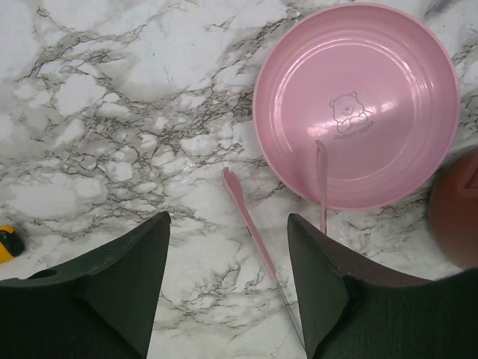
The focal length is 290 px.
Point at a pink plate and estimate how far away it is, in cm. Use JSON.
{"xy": [359, 80], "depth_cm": 30.4}
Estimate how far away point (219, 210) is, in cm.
32.5
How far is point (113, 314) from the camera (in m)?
0.084
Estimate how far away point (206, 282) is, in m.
0.332
